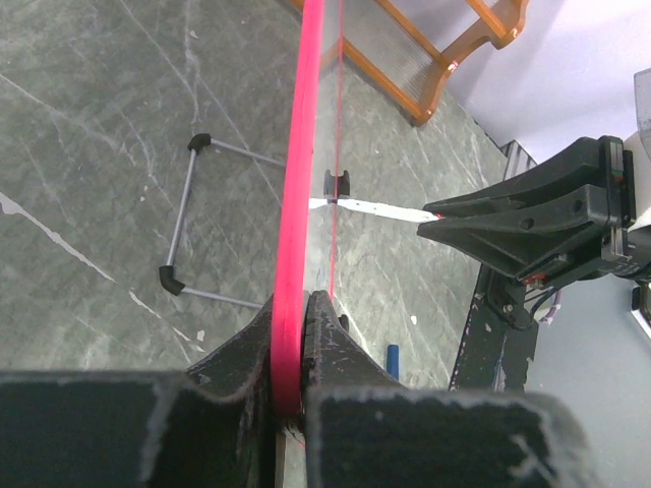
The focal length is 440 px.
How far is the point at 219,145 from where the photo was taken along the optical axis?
0.42m

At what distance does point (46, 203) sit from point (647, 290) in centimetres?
98.8

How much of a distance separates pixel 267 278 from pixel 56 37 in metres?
0.27

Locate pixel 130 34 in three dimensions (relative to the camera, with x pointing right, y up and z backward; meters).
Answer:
(-0.183, 0.197, -0.407)

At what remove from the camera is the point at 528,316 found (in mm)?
605

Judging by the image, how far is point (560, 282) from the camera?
0.30 m

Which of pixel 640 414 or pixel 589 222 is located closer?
pixel 589 222

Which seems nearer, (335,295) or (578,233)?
(578,233)

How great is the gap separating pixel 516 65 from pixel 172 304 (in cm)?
66.8

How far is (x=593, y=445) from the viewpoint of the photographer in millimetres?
595

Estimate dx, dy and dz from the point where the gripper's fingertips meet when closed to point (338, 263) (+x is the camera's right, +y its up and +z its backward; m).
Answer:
(0.021, -0.002, -0.303)

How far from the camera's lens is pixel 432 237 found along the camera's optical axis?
0.33 meters

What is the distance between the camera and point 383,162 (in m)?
0.56

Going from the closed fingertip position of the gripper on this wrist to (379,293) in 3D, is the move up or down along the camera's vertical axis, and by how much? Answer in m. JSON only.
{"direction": "down", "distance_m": 0.035}

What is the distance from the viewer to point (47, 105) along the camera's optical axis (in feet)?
1.11

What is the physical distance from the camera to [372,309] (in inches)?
17.99

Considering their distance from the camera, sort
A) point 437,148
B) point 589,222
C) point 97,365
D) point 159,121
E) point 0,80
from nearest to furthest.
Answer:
point 589,222
point 97,365
point 0,80
point 159,121
point 437,148

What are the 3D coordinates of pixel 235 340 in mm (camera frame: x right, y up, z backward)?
(-20, -22, -99)

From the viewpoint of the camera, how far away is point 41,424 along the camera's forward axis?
0.104ft

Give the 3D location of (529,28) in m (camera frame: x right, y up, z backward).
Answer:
(0.314, 0.331, -0.678)

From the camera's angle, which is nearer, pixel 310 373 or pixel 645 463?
pixel 310 373

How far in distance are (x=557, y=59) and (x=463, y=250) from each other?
0.54 m

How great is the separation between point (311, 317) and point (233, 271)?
0.903 feet

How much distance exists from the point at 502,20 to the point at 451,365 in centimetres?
43.5

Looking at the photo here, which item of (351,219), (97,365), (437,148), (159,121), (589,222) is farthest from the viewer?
(437,148)

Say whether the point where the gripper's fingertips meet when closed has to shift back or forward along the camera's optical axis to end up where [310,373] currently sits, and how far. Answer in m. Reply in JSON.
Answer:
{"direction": "back", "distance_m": 0.067}

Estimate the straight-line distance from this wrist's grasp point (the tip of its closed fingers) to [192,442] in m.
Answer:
0.11
